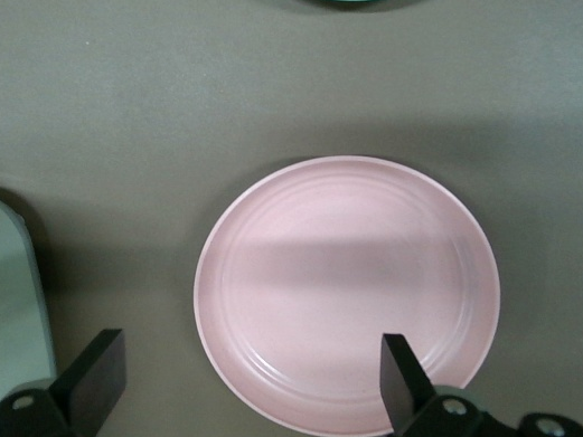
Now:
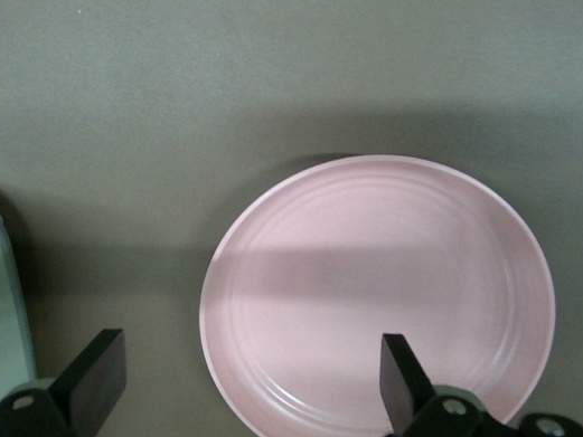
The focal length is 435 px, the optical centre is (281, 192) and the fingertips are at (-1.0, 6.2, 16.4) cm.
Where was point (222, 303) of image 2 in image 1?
[214, 290]
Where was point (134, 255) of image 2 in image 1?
[137, 250]
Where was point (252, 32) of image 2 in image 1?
[232, 56]
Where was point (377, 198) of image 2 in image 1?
[345, 194]
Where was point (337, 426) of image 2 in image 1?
[317, 397]
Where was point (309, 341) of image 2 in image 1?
[292, 323]
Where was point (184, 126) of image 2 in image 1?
[177, 137]
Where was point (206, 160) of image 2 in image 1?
[197, 165]
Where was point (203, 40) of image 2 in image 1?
[191, 64]
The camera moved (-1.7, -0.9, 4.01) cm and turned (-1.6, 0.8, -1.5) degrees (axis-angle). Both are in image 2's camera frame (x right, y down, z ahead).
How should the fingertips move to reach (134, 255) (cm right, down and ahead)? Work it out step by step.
In image 1: (137, 250)
Lens distortion: small
Corrected for the turn = (137, 250) rotated by (1.6, -0.8, 1.5) degrees = (129, 234)
Disparity in y = 234 − 255 = -21 px
Pixels from centre = 234 − 192 = 42 px
Depth = (focal length × move down − pixels from centre × move ahead) ÷ disparity = (435 × (-0.9) − 42 × 4.01) ÷ (-21) = (-391.5 − 168.42) ÷ (-21) = -559.92 ÷ (-21) = 26.7 cm
Right of the camera = (x − centre x) × depth ÷ focal length = (134 − 281) × 26.7 ÷ 435 = -9.0 cm
Down from the camera = (y − centre y) × depth ÷ focal length = (255 − 192) × 26.7 ÷ 435 = 3.9 cm
Offset = (right, down, depth) − fingertips = (-9.0, 3.9, 26.7) − (-1.0, 6.2, 16.4) = (-8.0, -2.3, 10.3) cm
Would closing now pinch that exact spot? no
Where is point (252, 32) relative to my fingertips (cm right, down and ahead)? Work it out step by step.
In image 1: (232, 56)
Lens distortion: small
Corrected for the turn = (232, 56) rotated by (1.6, -0.8, 1.5) degrees = (229, 41)
Disparity in x = 229 − 252 = -23 px
Pixels from centre = 229 − 281 = -52 px
Depth = (focal length × move right − pixels from centre × move ahead) ÷ disparity = (435 × (-1.7) − (-52) × 4.01) ÷ (-23) = (-739.5 − (-208.52)) ÷ (-23) = -530.98 ÷ (-23) = 23.1 cm
Right of the camera = (x − centre x) × depth ÷ focal length = (252 − 281) × 23.1 ÷ 435 = -1.5 cm
Down from the camera = (y − centre y) × depth ÷ focal length = (32 − 192) × 23.1 ÷ 435 = -8.5 cm
Offset = (right, down, depth) − fingertips = (-1.5, -8.5, 23.1) − (-1.0, 6.2, 16.4) = (-0.5, -14.7, 6.7) cm
Would closing now pinch that exact spot? no
